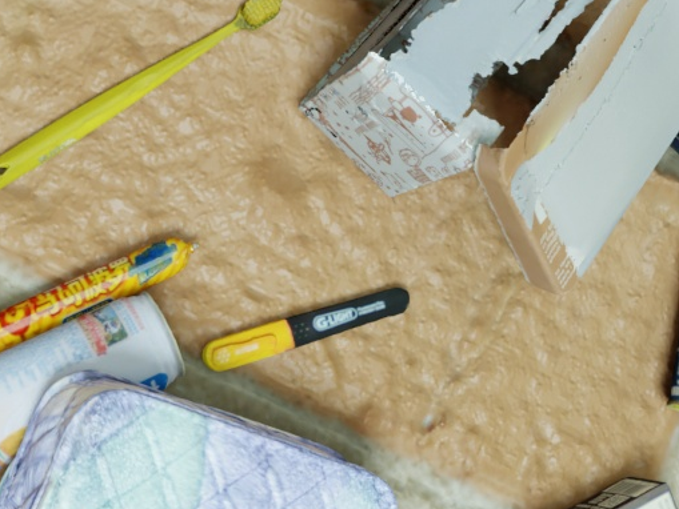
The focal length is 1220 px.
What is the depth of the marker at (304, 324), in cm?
68.2
